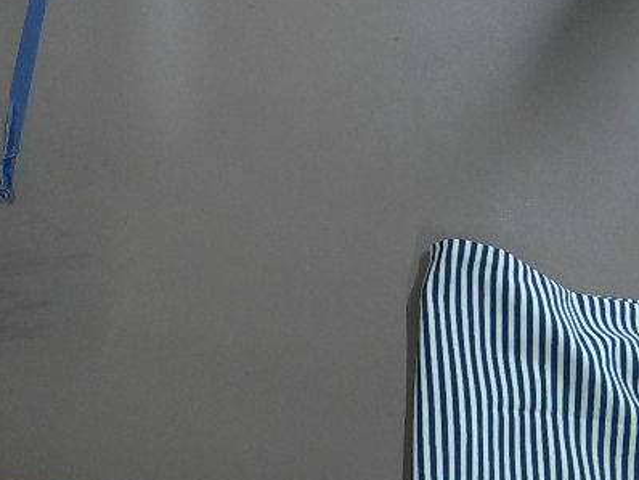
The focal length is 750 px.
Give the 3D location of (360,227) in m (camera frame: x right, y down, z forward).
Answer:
(0.023, -0.007, 0.413)

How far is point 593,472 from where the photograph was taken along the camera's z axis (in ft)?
1.26

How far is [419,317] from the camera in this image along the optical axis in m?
0.40

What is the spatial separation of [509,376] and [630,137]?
17.7 centimetres

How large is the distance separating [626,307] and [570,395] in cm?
6.7

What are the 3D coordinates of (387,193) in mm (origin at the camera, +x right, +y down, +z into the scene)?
(38, -26, 422)

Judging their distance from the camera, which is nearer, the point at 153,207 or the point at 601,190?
the point at 153,207

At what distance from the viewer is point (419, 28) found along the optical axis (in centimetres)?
46.5

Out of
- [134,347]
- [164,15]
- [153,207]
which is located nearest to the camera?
[134,347]

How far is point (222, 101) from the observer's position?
1.394 ft

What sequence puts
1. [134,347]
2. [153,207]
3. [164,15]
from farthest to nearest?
1. [164,15]
2. [153,207]
3. [134,347]

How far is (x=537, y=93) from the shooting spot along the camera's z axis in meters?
0.46

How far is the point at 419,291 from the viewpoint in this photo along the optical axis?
1.331 feet

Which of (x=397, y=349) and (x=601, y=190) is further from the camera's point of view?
(x=601, y=190)

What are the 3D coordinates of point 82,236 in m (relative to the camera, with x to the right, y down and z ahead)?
(-0.122, -0.002, 0.384)

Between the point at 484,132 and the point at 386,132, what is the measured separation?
60mm

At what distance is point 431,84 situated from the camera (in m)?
0.45

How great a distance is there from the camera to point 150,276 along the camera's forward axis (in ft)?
1.26

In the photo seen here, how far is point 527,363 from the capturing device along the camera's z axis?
396 millimetres

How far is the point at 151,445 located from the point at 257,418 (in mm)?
52

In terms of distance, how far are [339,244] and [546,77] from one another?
176 mm

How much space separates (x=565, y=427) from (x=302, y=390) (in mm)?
140

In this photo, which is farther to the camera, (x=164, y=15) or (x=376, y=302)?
(x=164, y=15)
